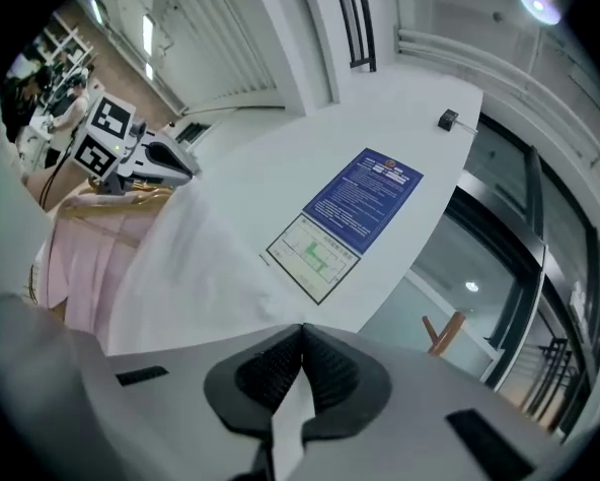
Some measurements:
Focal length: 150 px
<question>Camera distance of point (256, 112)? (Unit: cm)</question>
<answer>130.0 cm</answer>
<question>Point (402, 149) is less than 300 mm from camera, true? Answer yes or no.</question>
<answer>No</answer>
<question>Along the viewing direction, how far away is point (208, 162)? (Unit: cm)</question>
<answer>114.7 cm</answer>
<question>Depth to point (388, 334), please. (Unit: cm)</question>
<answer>62.5 cm</answer>
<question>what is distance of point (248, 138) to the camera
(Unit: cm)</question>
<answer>107.9 cm</answer>
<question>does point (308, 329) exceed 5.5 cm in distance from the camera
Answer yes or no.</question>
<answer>Yes</answer>
